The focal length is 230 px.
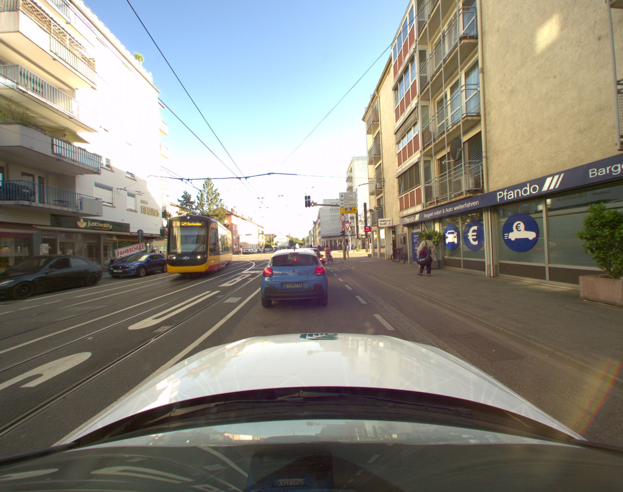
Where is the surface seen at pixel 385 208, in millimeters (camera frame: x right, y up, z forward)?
(5650, 2893, 18863)

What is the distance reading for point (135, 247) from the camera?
22.5 metres

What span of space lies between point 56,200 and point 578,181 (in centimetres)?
2468

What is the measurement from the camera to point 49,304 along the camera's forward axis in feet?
24.1

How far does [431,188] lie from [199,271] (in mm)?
12516

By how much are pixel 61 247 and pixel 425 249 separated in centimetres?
2133

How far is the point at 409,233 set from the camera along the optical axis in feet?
48.1

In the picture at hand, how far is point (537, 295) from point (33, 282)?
17151mm

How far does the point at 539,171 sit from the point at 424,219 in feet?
19.1

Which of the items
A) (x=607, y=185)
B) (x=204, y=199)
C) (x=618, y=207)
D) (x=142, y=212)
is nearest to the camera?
(x=618, y=207)

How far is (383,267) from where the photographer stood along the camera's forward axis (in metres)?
13.6

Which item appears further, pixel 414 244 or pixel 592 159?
pixel 414 244

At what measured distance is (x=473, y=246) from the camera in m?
9.30

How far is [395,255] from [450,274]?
7.22 meters

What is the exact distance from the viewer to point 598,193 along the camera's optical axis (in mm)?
6947

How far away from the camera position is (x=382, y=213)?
1913 centimetres

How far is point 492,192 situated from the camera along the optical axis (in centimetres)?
747

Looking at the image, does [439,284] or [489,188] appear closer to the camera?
[439,284]

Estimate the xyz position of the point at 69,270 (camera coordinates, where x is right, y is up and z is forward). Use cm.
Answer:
(-1153, -120, 1091)

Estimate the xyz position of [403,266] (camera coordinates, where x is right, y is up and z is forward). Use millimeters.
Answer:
(5038, -1226, 13377)

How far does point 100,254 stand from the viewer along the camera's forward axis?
1909 cm

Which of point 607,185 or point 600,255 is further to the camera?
point 607,185

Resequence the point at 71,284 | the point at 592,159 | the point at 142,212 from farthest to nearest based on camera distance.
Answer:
1. the point at 142,212
2. the point at 71,284
3. the point at 592,159
